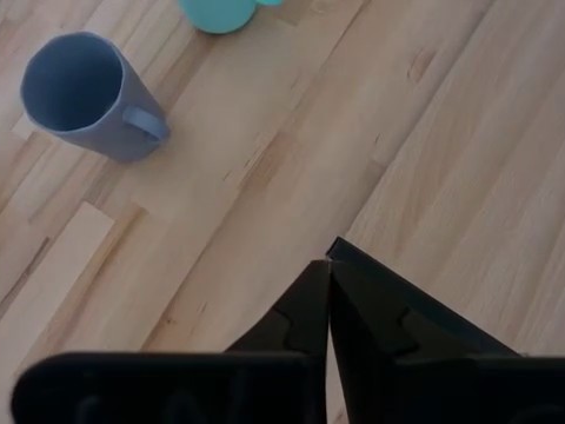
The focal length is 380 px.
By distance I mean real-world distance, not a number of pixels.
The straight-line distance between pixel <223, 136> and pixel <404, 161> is 18.0 cm.
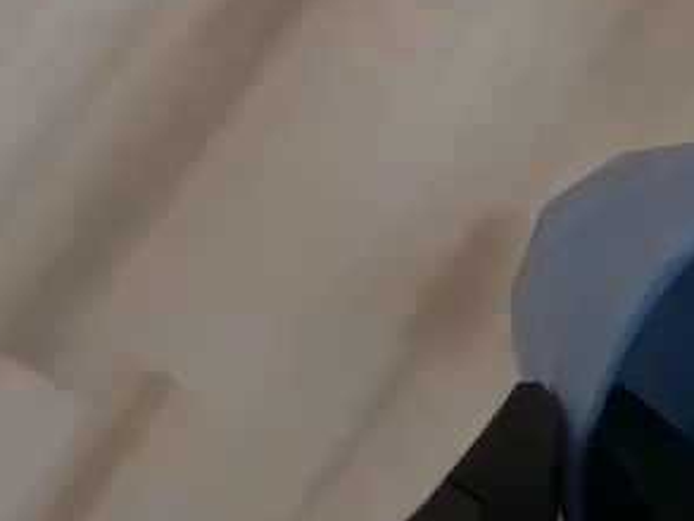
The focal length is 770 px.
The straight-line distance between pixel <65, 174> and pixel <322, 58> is 11.3 cm.
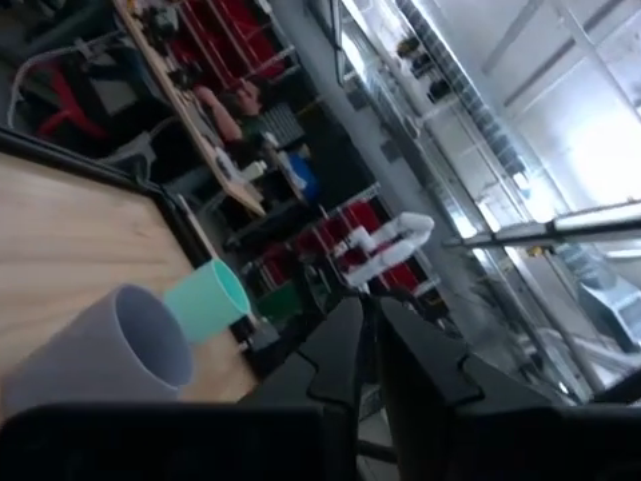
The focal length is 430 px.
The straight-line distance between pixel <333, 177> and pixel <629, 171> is 226.5 cm.
